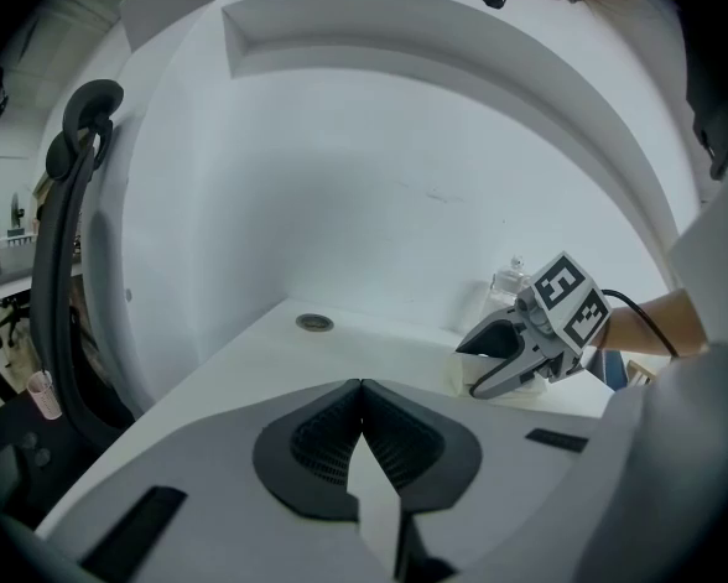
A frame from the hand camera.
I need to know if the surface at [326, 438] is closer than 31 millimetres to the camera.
No.
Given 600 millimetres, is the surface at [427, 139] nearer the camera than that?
Yes.
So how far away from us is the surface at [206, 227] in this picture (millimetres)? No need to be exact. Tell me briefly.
Somewhere near 355 millimetres.
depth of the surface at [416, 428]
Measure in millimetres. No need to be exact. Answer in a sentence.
That's 64 millimetres.
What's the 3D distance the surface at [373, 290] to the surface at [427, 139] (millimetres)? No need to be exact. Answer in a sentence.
They're about 334 millimetres apart.
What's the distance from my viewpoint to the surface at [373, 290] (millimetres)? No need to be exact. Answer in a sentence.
The camera is 398 millimetres from the surface at [373, 290].
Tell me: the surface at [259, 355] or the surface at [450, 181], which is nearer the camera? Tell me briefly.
Going with the surface at [259, 355].
